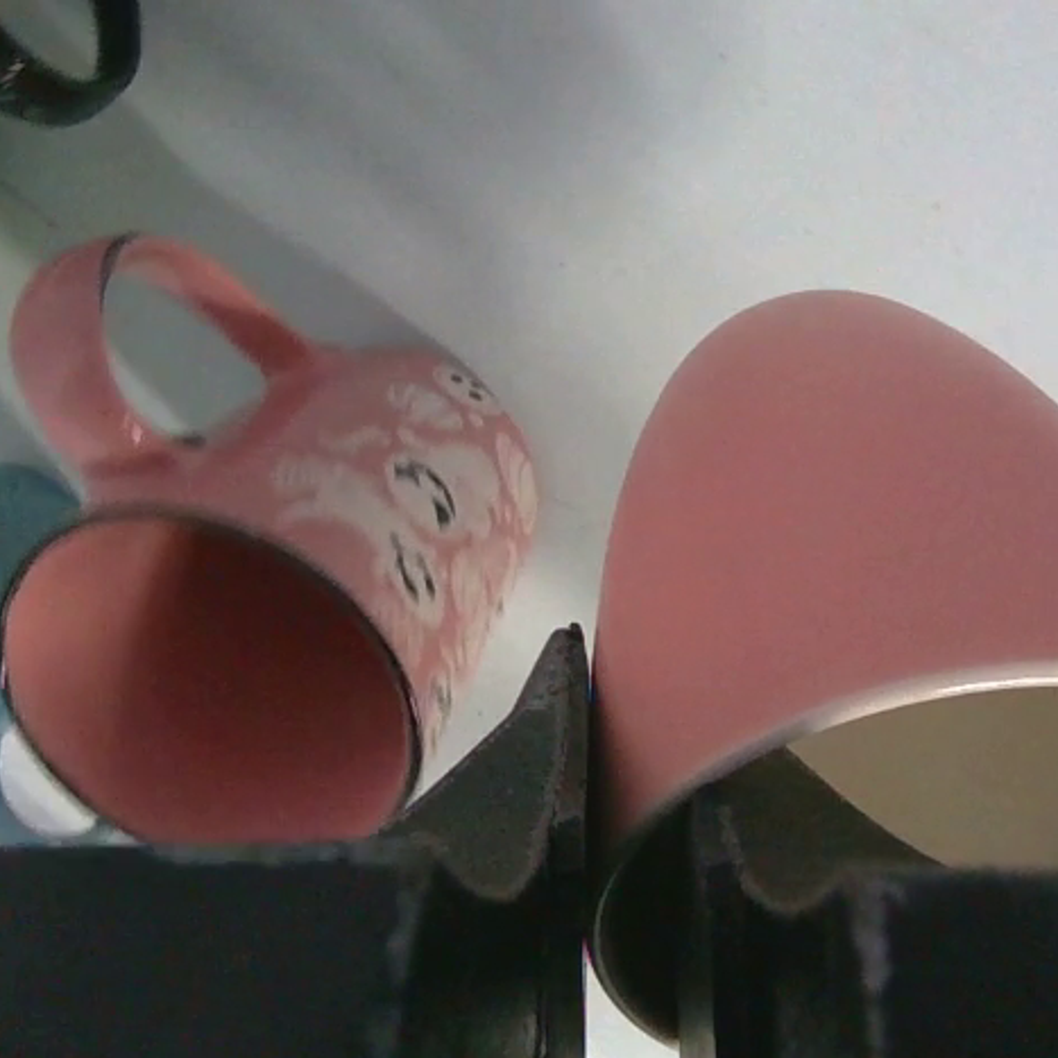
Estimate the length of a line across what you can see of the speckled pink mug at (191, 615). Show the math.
Real size ≈ 11.7 cm
Edge pixels: (105, 818), (308, 343)
Size in the image = √((308 − 105)² + (818 − 343)²) = 517 px
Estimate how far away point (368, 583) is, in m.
0.18
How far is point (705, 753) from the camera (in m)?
0.09
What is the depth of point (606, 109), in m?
0.24
